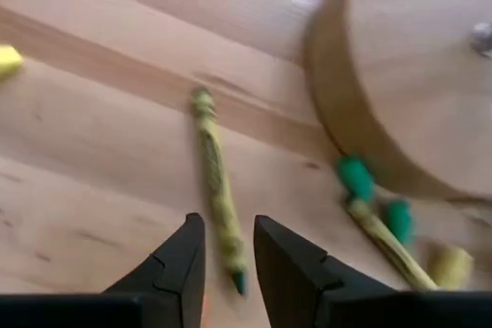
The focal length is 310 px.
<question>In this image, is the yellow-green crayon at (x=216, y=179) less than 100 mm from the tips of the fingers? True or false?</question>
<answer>True.</answer>
